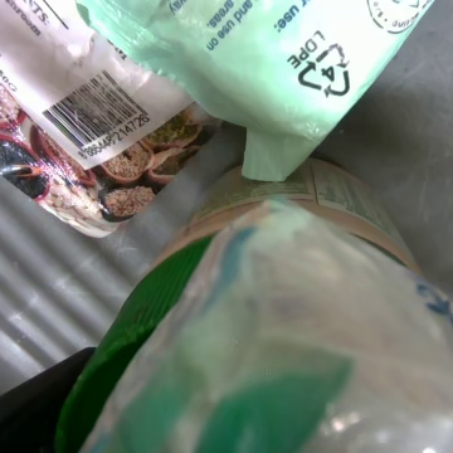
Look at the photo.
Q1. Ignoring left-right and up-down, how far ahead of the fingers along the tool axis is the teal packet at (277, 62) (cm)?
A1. 0.6 centimetres

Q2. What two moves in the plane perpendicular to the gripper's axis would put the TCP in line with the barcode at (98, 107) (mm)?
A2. 42 millimetres to the left, 56 millimetres up

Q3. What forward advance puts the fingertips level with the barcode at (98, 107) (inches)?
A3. 1.0 inches

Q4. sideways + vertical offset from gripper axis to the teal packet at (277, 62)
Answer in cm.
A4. 0.1 centimetres to the left, 6.7 centimetres up

